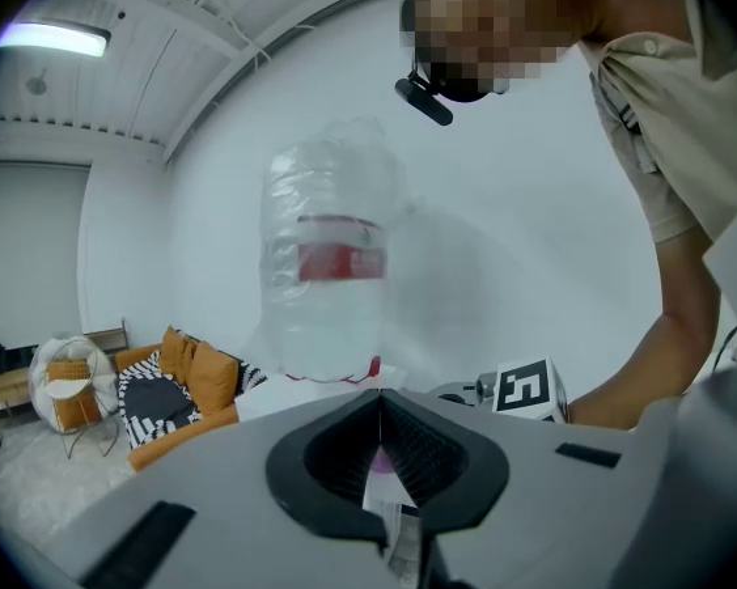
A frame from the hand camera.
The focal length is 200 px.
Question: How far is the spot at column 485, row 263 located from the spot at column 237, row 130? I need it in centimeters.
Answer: 135 cm.

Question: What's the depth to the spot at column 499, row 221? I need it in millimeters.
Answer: 436 mm.

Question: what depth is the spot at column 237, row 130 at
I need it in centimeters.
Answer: 78 cm.

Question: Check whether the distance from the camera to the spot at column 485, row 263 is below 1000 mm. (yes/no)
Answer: Yes.

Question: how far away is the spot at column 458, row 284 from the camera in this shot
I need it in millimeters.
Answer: 491 mm.

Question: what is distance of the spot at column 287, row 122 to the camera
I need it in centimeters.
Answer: 65 cm.

